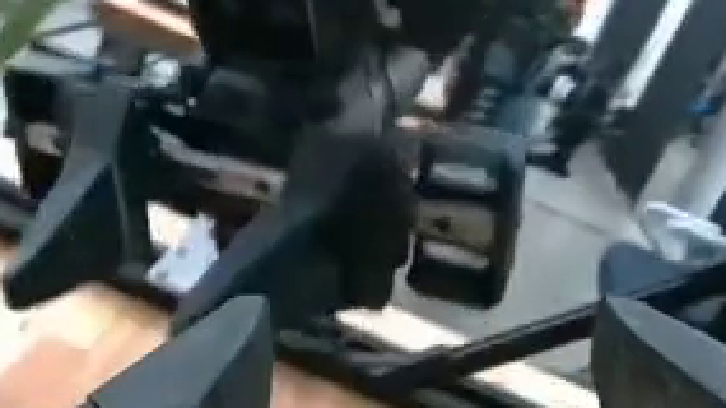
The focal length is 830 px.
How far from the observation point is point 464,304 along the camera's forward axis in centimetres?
26.4

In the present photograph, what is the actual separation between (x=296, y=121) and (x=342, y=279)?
5.4 cm

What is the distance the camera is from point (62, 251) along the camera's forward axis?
22.9cm

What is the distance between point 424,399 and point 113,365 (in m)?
0.252

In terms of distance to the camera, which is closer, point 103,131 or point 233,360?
point 233,360

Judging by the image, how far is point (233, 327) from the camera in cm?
9.3

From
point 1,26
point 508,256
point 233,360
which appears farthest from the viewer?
point 1,26

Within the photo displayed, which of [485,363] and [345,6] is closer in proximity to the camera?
[345,6]

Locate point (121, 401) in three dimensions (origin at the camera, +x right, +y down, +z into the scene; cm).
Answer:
(-2.2, 1.8, 7.4)

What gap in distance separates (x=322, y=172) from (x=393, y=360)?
1.600 feet

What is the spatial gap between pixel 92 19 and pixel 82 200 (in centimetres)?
152.6

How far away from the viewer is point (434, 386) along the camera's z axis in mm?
698

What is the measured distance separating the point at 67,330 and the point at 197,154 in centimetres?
38.5

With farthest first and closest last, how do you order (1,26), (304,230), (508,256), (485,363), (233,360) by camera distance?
(485,363)
(1,26)
(508,256)
(304,230)
(233,360)

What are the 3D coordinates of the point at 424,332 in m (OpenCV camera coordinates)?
(0.059, 0.123, 0.795)

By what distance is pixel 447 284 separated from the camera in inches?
10.35

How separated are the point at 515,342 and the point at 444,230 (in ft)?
1.414

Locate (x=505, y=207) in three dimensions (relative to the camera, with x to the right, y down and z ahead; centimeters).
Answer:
(4.3, 0.1, 24.7)

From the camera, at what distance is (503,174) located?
244 millimetres

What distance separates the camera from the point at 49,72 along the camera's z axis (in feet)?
0.905

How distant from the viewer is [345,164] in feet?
0.768

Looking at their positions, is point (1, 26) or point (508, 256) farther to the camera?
point (1, 26)

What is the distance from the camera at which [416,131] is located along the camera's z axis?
245 mm
